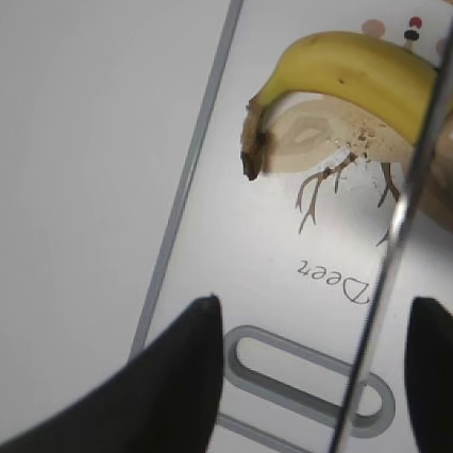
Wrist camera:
Q1. With pixel rows counted downward from the top edge, which has the smaller row number, the banana located at (x=361, y=69) or the blade located at (x=403, y=224)?
A1. the banana

Q2. If the robot was trying to centre the blade located at (x=403, y=224), did its aim overshoot to the left?
A2. yes

